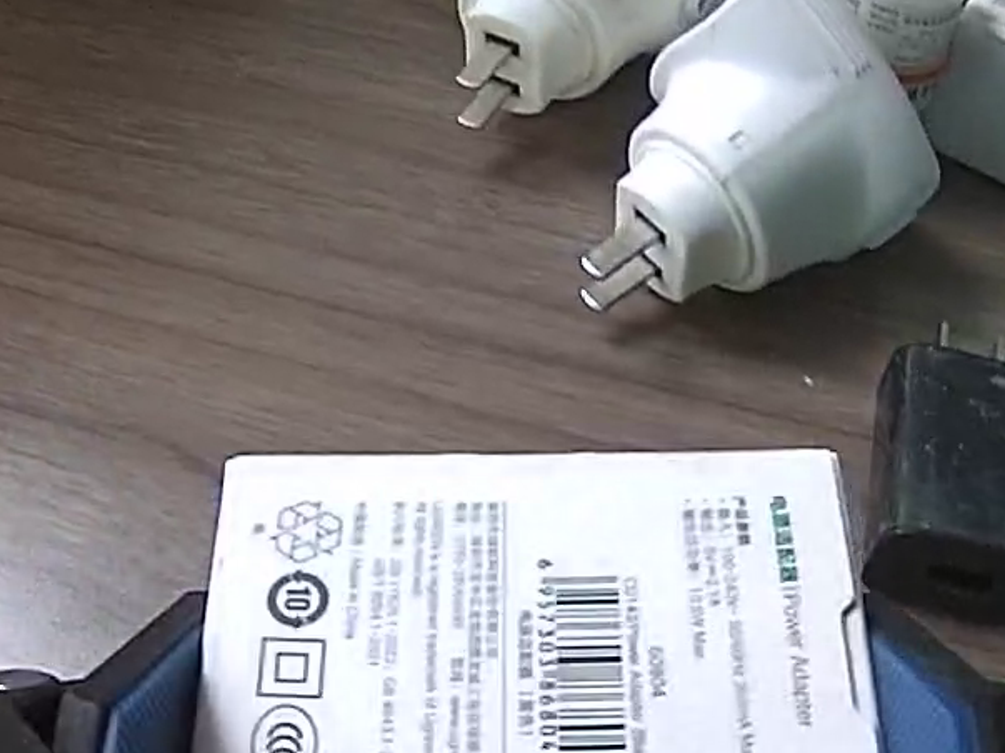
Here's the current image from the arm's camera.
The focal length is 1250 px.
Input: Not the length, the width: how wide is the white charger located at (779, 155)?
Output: 0.052 metres
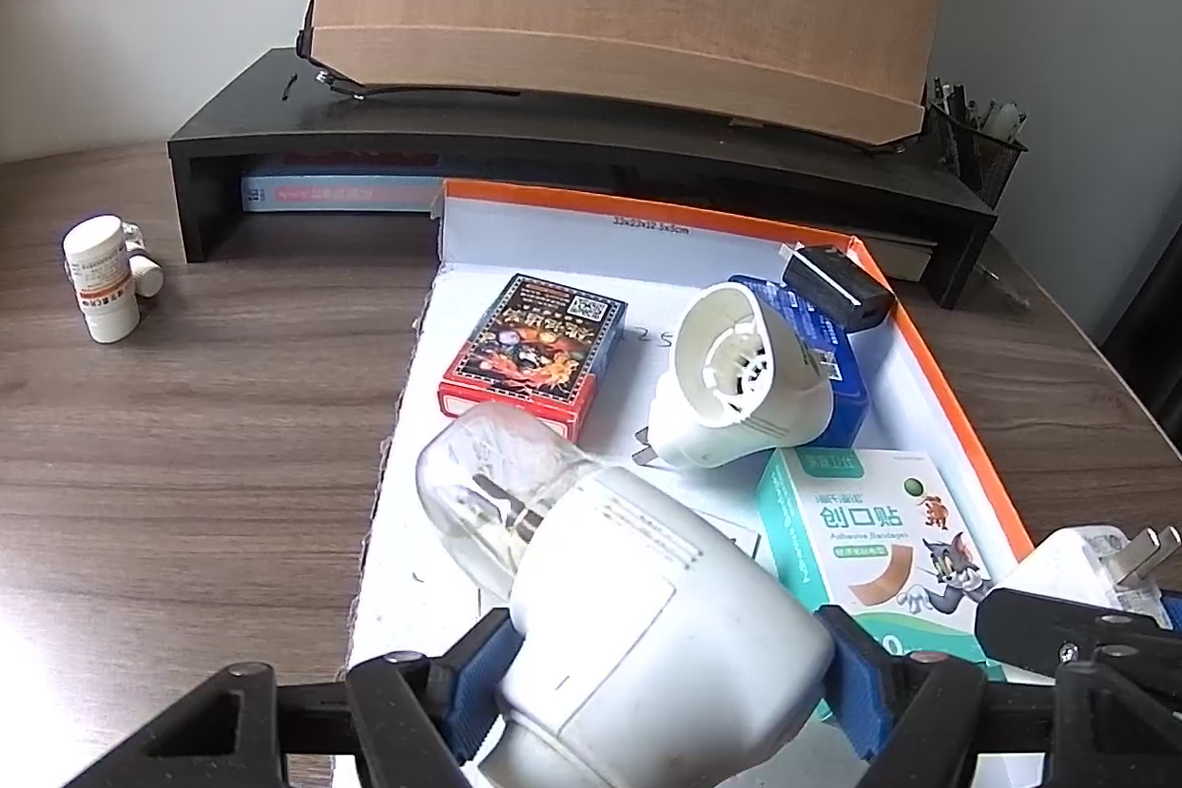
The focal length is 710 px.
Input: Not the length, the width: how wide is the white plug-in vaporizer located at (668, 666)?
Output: 0.048 metres
